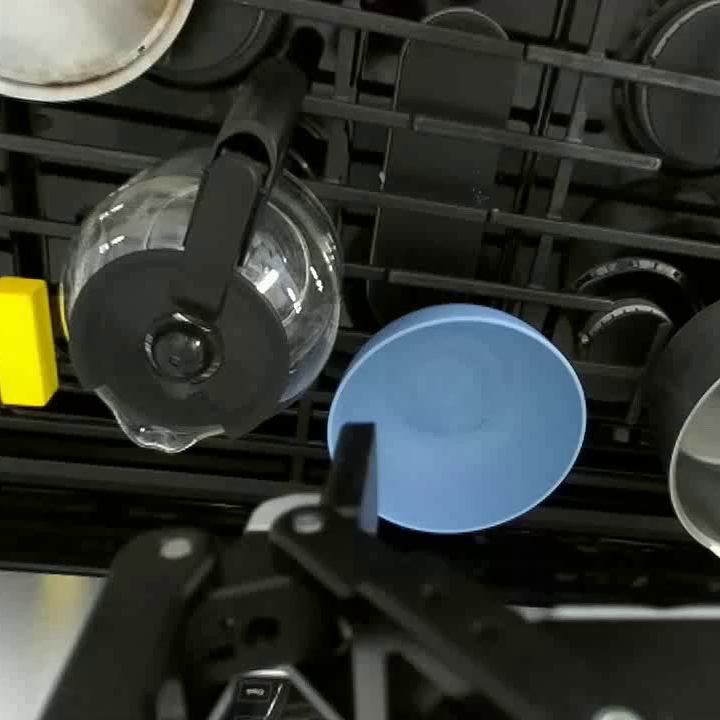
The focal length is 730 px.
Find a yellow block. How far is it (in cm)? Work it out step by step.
Location: (21, 343)
Edges: (13, 277), (28, 405)
Apparent size = √((28 - 13)² + (405 - 277)²) = 129 px
Actual size ≈ 8.4 cm
Depth = focal length × actual size / apparent size = 730 × 8.4 / 129 = 47.5 cm
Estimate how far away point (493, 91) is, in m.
0.442
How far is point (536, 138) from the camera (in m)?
0.453
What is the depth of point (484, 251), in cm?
50.6
